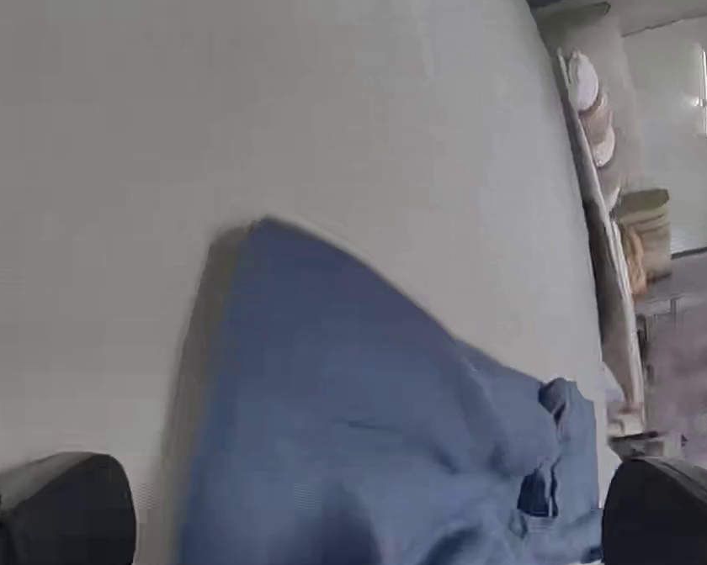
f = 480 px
The camera depth at point (607, 166) is 3.16 meters.
Of the two, point (648, 119) and point (635, 229), the farther is point (635, 229).
In this image, the depth of point (649, 266) is roughly 5.02 meters.
Looking at point (688, 242) and point (661, 203), the camera sits closer to point (661, 203).
The direct distance between point (649, 266) and point (688, 319) works out to 1.93 meters.
Measured from the camera, point (688, 319) is 6.03 meters away.
